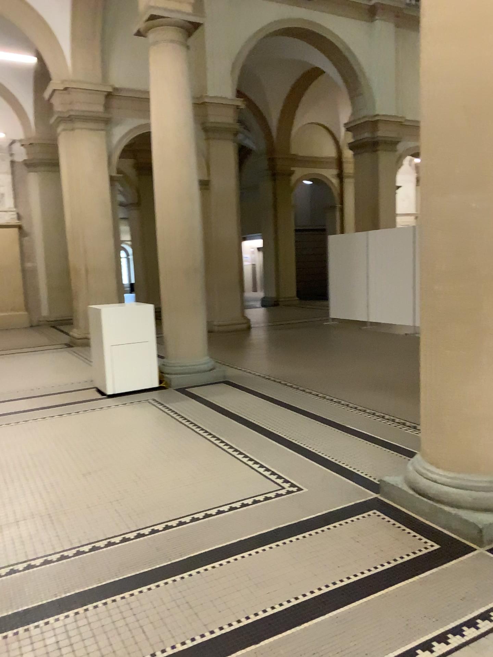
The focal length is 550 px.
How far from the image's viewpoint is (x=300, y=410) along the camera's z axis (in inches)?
197

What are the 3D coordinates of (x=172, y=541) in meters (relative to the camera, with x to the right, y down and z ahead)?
(-0.39, 1.12, 2.85)

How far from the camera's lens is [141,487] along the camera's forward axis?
3.56m

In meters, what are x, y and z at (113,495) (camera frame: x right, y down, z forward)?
(-0.85, 1.06, 3.45)

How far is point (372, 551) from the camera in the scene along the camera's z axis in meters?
2.65

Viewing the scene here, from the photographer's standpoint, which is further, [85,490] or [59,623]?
[85,490]

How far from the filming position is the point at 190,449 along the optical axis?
13.9 ft

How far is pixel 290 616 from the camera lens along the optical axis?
87.0 inches

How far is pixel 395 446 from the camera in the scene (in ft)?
13.2

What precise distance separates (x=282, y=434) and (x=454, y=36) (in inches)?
118

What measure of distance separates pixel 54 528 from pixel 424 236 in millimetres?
2560

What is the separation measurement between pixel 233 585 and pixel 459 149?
232cm

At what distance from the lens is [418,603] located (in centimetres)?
225

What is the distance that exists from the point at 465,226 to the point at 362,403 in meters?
2.50

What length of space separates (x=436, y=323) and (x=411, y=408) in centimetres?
200

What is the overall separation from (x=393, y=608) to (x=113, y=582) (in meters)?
1.24

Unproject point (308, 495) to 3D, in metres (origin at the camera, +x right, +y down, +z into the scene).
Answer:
(0.37, 1.02, 3.32)

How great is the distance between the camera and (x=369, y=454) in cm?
392

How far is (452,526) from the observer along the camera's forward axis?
279 centimetres
